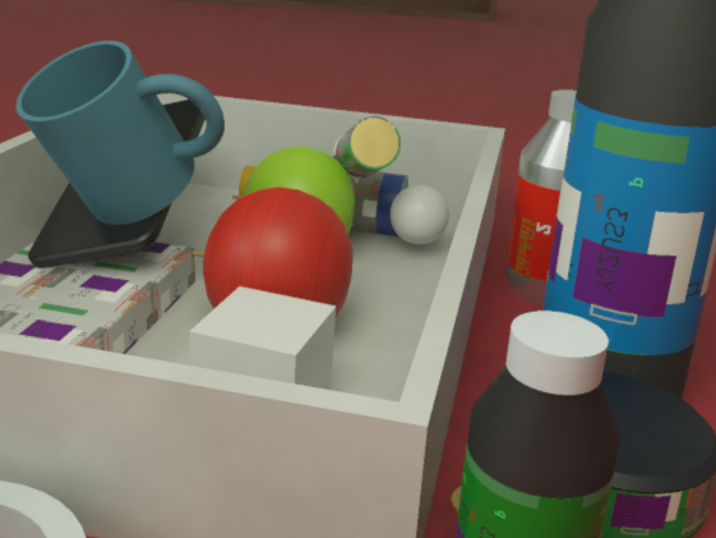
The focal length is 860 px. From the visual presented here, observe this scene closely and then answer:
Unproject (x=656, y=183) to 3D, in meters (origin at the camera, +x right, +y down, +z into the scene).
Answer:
(0.130, -0.037, 0.373)

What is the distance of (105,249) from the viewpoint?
0.47 m

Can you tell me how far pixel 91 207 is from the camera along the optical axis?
18.89 inches

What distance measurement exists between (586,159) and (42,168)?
35.5 cm

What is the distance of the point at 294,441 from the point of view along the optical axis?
0.30 m

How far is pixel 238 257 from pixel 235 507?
145mm

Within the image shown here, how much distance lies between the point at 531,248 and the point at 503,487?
10.96 inches

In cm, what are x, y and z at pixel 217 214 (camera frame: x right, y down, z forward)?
(-10.5, -4.1, 64.4)

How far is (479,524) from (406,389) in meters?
0.05

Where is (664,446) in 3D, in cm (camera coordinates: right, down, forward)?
(12.3, 7.1, 35.0)

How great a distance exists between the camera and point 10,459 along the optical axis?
32.9 cm

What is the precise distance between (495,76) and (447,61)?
106mm

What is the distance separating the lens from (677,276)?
392mm

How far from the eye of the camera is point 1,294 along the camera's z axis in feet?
1.48

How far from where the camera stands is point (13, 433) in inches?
12.73

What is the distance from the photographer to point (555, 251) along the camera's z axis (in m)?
0.42

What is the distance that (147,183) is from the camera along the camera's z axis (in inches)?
18.29
